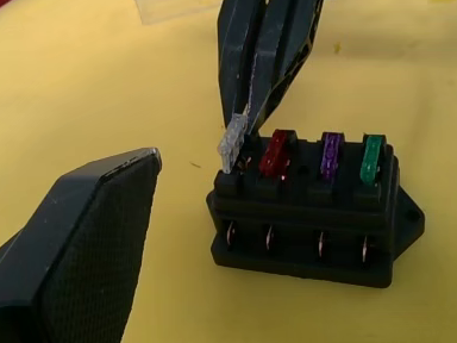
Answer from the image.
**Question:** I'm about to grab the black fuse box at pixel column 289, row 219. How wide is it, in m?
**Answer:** Roughly 0.05 metres

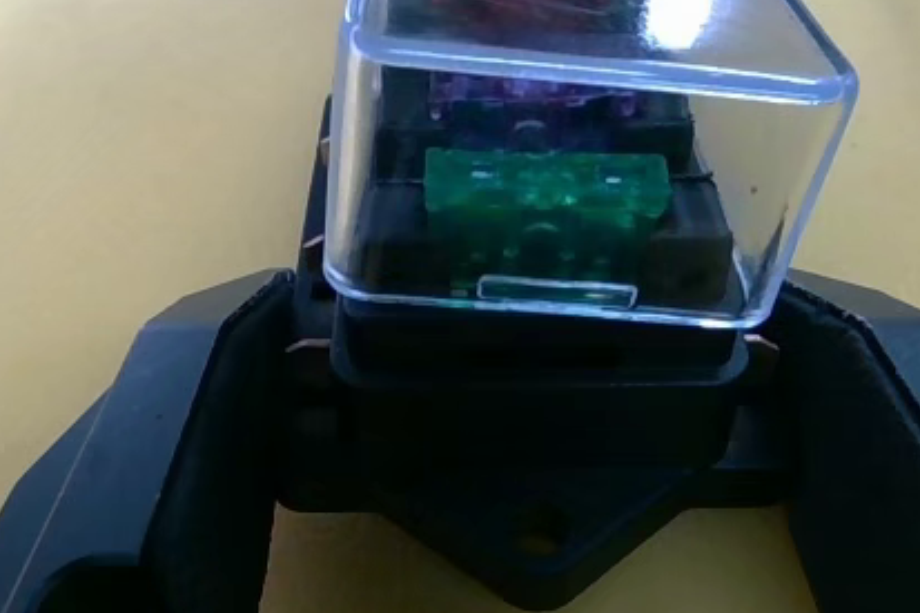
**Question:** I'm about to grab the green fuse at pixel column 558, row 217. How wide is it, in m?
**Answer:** Roughly 0.01 metres

